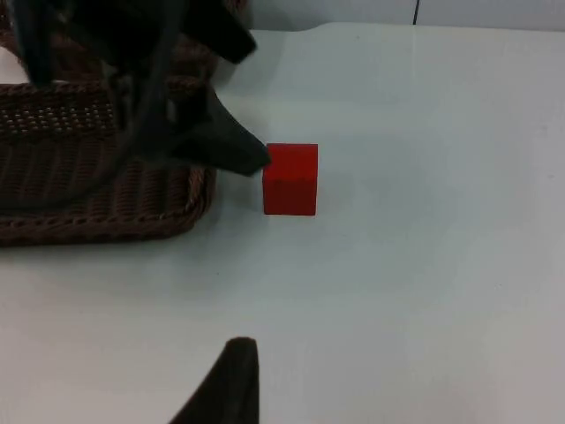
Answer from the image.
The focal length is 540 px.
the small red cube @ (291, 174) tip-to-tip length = 66 millimeters
